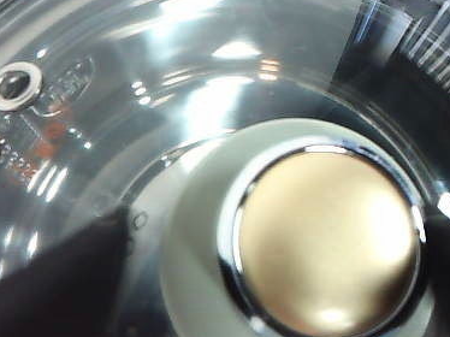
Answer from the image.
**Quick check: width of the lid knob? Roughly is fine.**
It measures about 38 mm.

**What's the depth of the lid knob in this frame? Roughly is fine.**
Roughly 114 mm from the viewpoint.

